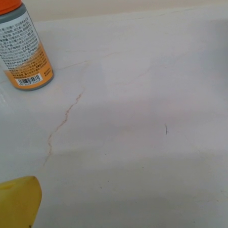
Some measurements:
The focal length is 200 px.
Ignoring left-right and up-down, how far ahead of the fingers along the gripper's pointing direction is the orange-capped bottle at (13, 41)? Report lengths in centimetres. Around 13.8 centimetres to go.
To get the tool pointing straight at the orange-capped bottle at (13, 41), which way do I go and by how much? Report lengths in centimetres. The move is 12.4 centimetres to the left and 5.0 centimetres up.
